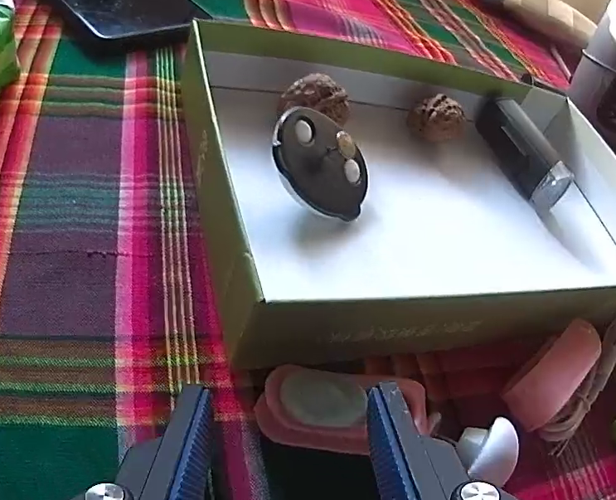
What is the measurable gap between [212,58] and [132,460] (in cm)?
18.3

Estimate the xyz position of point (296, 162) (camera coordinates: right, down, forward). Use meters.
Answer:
(-0.004, -0.031, 0.178)

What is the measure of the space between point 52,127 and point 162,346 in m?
0.108

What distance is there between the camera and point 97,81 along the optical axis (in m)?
0.211

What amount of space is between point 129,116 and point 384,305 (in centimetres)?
13.7

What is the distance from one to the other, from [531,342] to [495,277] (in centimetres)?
3.3

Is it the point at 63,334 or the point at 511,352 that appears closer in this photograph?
the point at 63,334

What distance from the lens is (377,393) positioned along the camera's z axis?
112mm

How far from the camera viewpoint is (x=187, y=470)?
0.088 metres

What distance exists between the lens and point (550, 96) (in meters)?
0.289

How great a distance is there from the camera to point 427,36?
14.98 inches

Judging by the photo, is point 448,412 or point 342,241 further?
point 342,241

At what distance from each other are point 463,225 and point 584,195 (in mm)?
124

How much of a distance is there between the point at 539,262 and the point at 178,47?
21.2 cm

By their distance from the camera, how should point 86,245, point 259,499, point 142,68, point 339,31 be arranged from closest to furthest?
point 259,499 → point 86,245 → point 142,68 → point 339,31

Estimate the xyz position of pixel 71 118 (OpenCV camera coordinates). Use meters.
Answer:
(-0.098, -0.056, 0.192)

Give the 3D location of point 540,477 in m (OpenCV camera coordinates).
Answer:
(0.082, 0.078, 0.152)

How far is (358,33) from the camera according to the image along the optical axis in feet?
1.061

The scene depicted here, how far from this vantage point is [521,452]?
0.157 meters

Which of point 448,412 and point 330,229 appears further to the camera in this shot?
point 330,229

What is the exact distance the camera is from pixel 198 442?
99 millimetres

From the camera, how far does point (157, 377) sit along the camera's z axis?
0.136m

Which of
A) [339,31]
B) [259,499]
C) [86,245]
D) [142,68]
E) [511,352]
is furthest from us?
[339,31]
